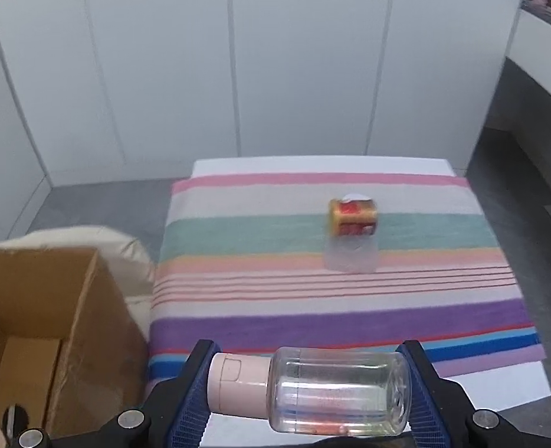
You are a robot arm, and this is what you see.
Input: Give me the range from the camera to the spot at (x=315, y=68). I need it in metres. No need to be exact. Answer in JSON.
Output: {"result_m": 1.08}
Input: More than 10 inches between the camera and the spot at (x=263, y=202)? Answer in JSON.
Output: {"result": true}
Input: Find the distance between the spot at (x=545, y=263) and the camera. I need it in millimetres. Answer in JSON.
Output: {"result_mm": 1081}
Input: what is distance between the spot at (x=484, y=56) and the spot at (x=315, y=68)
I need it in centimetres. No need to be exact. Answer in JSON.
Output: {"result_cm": 57}
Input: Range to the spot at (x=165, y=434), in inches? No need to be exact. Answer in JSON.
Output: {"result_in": 3}
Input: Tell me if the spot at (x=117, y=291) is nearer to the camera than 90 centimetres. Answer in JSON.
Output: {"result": true}
